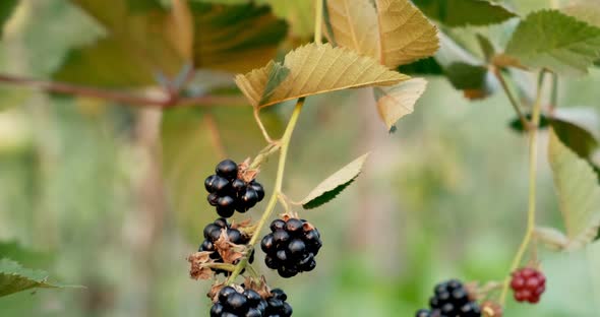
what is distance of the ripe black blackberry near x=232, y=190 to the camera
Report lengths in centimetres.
about 40.6 centimetres

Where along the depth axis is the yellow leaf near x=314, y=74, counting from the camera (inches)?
about 16.3 inches

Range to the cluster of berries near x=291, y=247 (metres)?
about 0.394 metres

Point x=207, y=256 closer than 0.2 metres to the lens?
nope

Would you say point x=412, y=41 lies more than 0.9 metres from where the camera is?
nope

